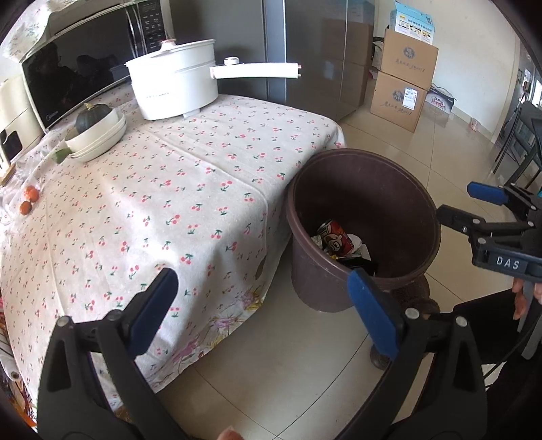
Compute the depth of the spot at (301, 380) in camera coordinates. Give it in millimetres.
342 millimetres
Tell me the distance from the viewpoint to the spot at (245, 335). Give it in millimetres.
412 millimetres
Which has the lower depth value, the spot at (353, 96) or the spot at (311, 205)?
the spot at (311, 205)
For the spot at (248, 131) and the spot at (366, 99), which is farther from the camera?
the spot at (366, 99)
